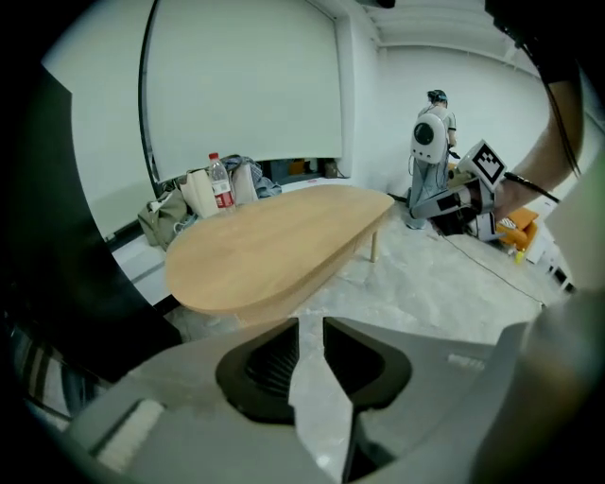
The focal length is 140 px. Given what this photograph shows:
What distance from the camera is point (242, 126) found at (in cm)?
73.1

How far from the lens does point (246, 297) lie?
19.8 centimetres

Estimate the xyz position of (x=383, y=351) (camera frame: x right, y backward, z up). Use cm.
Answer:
(3.9, -5.6, -5.3)

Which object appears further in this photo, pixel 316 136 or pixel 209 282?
pixel 316 136

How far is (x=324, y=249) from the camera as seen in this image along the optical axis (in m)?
0.299

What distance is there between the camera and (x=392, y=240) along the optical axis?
3.643ft

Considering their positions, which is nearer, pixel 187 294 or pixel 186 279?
pixel 187 294

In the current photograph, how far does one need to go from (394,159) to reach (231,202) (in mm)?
2495

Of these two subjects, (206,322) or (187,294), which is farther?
(206,322)

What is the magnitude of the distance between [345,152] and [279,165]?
0.864 metres

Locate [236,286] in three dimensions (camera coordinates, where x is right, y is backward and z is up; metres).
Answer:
(-0.112, -0.215, -0.068)

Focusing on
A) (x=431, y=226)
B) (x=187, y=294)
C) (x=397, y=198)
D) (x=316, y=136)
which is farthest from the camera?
(x=397, y=198)

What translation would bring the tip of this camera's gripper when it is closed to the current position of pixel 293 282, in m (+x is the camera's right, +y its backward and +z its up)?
(-0.027, -0.115, -0.006)

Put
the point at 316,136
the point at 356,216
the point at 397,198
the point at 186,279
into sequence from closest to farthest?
the point at 186,279 → the point at 356,216 → the point at 316,136 → the point at 397,198

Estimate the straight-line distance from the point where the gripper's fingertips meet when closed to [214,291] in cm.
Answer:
18.6

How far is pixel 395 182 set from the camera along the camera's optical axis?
203.4 cm

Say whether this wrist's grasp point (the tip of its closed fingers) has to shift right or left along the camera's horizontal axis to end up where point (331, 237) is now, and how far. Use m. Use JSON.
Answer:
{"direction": "right", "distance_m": 0.054}

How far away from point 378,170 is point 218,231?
2.480 meters

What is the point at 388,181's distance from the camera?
2.069 m

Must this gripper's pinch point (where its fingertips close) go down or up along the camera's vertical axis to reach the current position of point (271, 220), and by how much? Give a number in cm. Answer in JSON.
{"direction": "up", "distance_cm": 12.9}

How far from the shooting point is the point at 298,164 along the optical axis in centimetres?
157.9

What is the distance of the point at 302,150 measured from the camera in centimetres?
112.4

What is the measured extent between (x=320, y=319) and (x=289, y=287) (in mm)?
475

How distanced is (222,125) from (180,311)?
1127mm

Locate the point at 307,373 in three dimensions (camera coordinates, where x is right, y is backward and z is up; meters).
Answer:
(0.008, -0.411, -0.467)

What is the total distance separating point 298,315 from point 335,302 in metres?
0.193

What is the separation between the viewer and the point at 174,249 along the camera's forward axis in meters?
0.317
